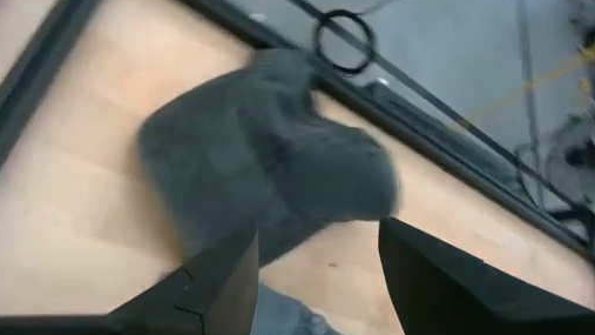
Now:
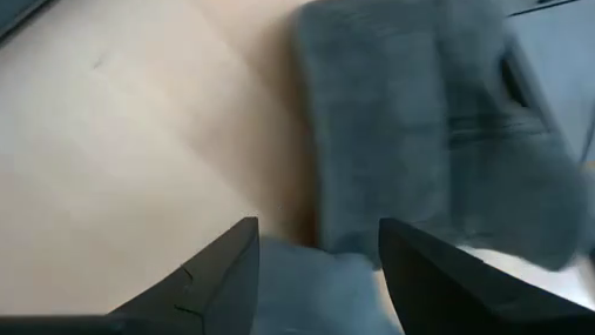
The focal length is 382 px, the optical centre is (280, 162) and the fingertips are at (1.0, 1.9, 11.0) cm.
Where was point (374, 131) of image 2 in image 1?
[206, 187]
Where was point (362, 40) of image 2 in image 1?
[183, 131]
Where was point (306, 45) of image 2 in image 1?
[146, 152]
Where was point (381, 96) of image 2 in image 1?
[203, 165]
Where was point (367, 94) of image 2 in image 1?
[190, 169]
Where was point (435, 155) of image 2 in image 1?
[261, 182]
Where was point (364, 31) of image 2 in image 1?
[183, 126]
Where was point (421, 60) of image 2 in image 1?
[229, 129]
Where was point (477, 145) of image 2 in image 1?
[281, 166]
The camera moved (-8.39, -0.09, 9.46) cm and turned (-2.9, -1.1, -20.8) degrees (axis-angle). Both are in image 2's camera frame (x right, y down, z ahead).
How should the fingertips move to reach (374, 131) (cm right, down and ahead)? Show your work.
Same point in image 1: (206, 187)
Lens distortion: small
Corrected for the turn = (206, 187) rotated by (2.9, 1.1, 20.8) degrees = (213, 142)
Disparity in x = 213 − 374 = -161 px
Pixels from centre = 213 − 280 = -67 px
Depth = (focal length × move right − pixels from centre × move ahead) ÷ disparity = (382 × (-8.39) − (-67) × 9.46) ÷ (-161) = (-3204.98 − (-633.82)) ÷ (-161) = -2571.16 ÷ (-161) = 16.0 cm
Right of the camera = (x − centre x) × depth ÷ focal length = (374 − 280) × 16.0 ÷ 382 = 3.9 cm
Down from the camera = (y − centre y) × depth ÷ focal length = (131 − 162) × 16.0 ÷ 382 = -1.3 cm
From the fingertips = (right, down, depth) − fingertips = (3.9, -1.3, 16.0) − (1.0, 1.9, 11.0) = (2.9, -3.2, 5.0) cm
If I closed now, would that point be between the fingertips? no
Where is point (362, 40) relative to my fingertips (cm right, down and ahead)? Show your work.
Same point in image 1: (183, 131)
Lens distortion: small
Corrected for the turn = (183, 131) rotated by (2.9, 1.1, 20.8) degrees = (211, 81)
Disparity in x = 211 − 362 = -151 px
Pixels from centre = 211 − 280 = -69 px
Depth = (focal length × move right − pixels from centre × move ahead) ÷ disparity = (382 × (-8.39) − (-69) × 9.46) ÷ (-151) = (-3204.98 − (-652.74)) ÷ (-151) = -2552.24 ÷ (-151) = 16.9 cm
Right of the camera = (x − centre x) × depth ÷ focal length = (362 − 280) × 16.9 ÷ 382 = 3.6 cm
Down from the camera = (y − centre y) × depth ÷ focal length = (40 − 162) × 16.9 ÷ 382 = -5.4 cm
From the fingertips = (right, down, depth) − fingertips = (3.6, -5.4, 16.9) − (1.0, 1.9, 11.0) = (2.6, -7.3, 5.9) cm
If I closed now, would that point be between the fingertips? no
